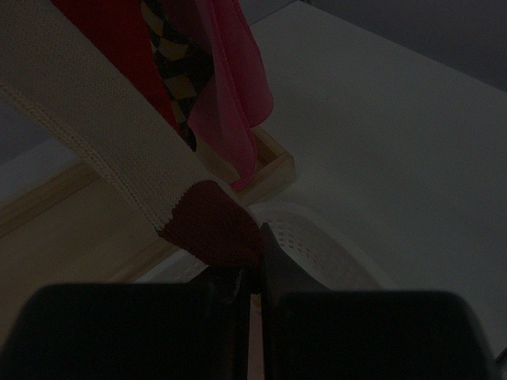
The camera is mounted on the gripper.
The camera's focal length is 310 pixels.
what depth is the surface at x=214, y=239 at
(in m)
0.098

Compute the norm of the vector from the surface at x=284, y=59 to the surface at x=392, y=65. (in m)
0.202

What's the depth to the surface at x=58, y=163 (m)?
0.561

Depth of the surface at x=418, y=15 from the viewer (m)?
0.570

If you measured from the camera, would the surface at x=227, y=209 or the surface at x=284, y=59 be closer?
surface at x=227, y=209

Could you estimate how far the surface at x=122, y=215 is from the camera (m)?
0.462

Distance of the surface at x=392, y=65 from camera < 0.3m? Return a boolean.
false

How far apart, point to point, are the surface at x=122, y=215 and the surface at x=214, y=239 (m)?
0.411

